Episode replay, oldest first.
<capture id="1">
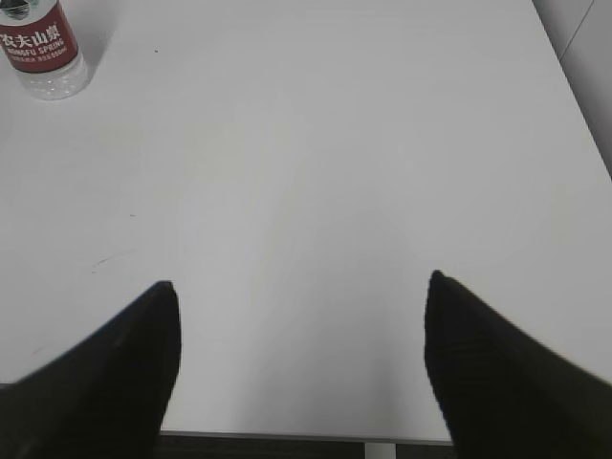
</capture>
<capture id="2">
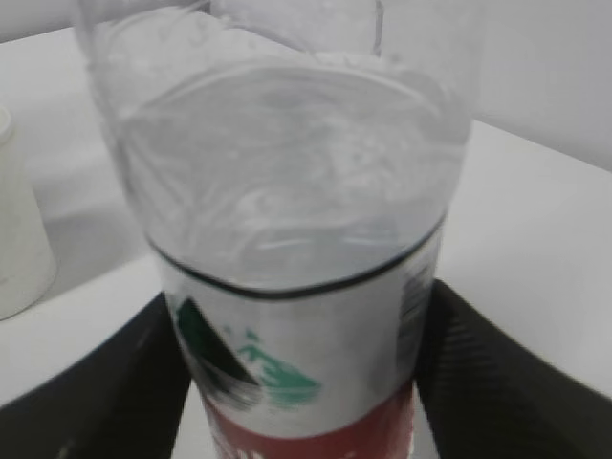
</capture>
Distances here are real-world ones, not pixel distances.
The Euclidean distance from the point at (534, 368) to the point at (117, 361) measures 7.1 cm.
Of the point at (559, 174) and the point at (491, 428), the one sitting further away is the point at (559, 174).
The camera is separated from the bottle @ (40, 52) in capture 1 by 39.9 cm.
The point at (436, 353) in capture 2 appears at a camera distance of 10.2 cm.
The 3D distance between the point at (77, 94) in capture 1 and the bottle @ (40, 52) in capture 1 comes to 5.1 cm.
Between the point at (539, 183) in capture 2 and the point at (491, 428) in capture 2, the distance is 22.9 cm.
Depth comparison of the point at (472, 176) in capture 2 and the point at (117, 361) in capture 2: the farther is the point at (472, 176) in capture 2.
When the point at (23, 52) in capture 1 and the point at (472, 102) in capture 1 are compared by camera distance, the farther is the point at (472, 102) in capture 1.
